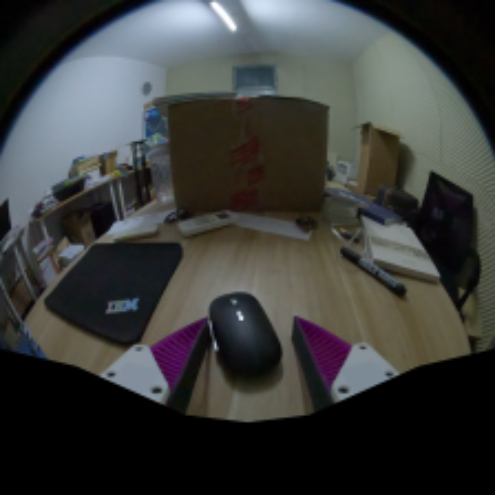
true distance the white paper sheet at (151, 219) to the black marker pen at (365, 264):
51 centimetres.
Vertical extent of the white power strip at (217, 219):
2 centimetres.
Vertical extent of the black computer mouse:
5 centimetres.
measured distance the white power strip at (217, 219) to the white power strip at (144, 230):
17 centimetres.
